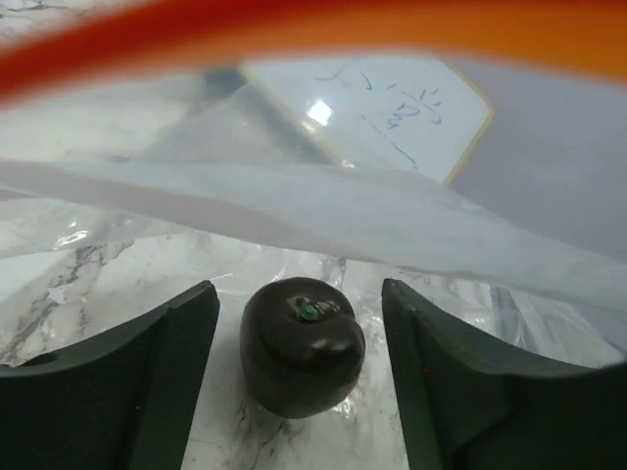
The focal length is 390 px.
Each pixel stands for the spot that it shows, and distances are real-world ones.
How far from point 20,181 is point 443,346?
8.02 inches

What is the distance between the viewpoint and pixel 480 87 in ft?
1.495

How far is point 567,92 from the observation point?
17.12 inches

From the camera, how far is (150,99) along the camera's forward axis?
0.931 feet

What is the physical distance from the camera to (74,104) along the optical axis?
23.4 cm

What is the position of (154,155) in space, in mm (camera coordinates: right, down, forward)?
(-107, -56, 251)

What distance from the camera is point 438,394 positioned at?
0.276ft

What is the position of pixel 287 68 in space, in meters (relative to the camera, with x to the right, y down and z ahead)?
(-0.028, -0.163, 0.361)

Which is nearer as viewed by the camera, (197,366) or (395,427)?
(197,366)

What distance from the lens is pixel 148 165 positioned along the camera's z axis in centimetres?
24.1

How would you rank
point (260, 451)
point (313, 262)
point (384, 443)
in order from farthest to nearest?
point (313, 262) → point (384, 443) → point (260, 451)

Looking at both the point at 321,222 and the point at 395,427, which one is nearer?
the point at 395,427

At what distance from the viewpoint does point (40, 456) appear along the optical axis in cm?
5.7

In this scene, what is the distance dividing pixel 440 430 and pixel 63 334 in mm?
149

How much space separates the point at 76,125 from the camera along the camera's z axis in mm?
225

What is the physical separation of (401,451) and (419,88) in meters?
0.353

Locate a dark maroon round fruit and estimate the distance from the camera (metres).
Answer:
(302, 348), 0.144 metres

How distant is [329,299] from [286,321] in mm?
22
